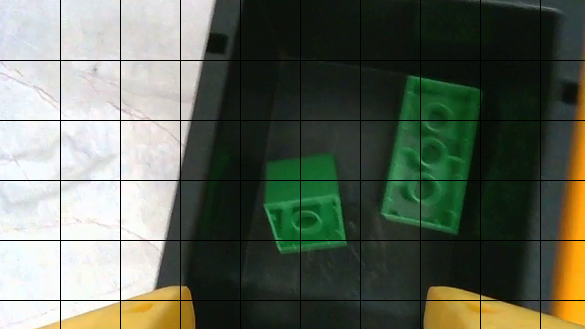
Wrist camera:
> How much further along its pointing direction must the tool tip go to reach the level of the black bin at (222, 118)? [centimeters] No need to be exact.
Roughly 6 cm.
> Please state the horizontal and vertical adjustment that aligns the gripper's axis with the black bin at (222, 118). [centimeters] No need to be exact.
Approximately 3 cm left and 3 cm up.
